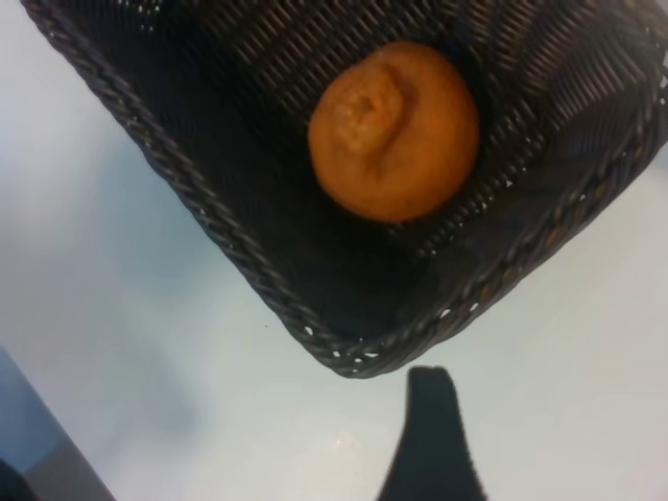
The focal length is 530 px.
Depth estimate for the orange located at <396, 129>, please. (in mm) roughly 270 millimetres
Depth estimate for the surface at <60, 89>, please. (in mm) roughly 397 millimetres
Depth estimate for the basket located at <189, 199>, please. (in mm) roughly 262 millimetres
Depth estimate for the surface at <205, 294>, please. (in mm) roughly 357 millimetres
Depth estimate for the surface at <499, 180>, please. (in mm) roughly 310 millimetres
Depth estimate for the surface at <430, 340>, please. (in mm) roughly 215 millimetres
